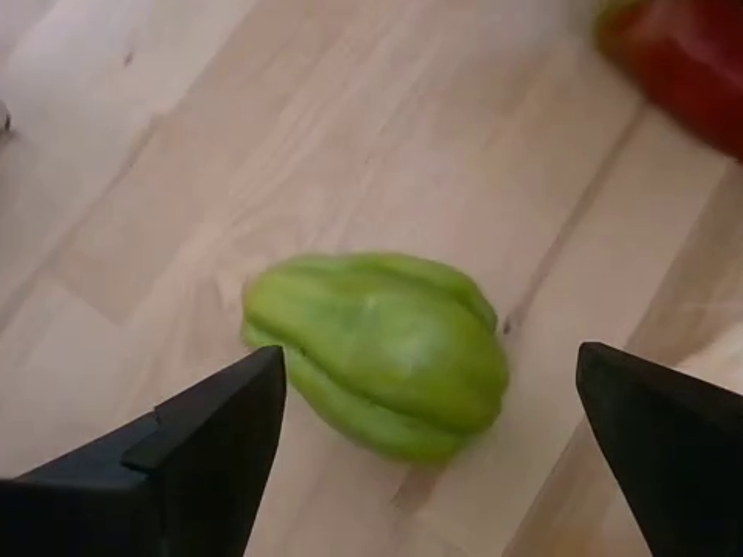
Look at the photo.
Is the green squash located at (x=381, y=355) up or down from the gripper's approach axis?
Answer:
down
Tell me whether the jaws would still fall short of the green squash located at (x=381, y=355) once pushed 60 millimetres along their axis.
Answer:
nope
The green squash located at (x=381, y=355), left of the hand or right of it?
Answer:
left
